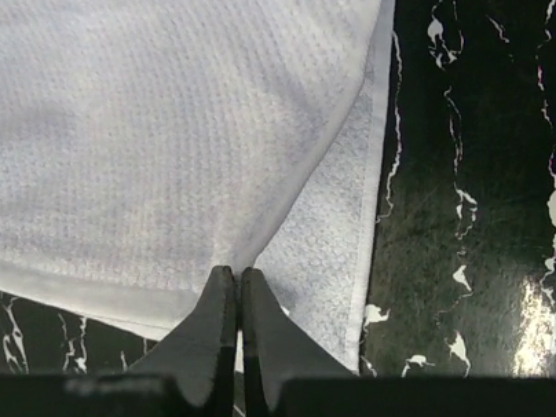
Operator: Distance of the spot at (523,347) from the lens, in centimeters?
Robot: The depth of the spot at (523,347) is 23.4 cm.
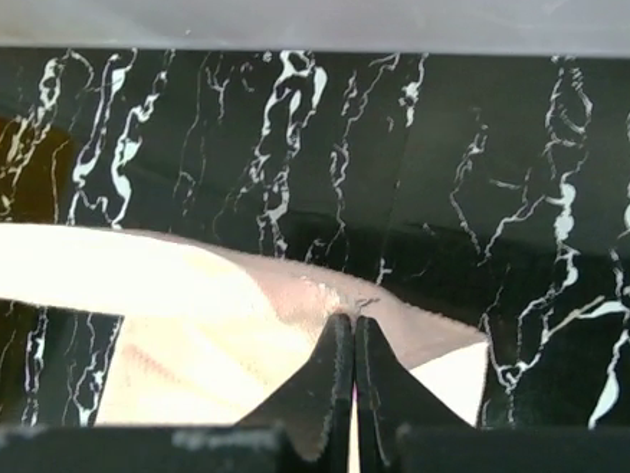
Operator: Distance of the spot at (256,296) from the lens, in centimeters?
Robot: The depth of the spot at (256,296) is 16.5 cm.
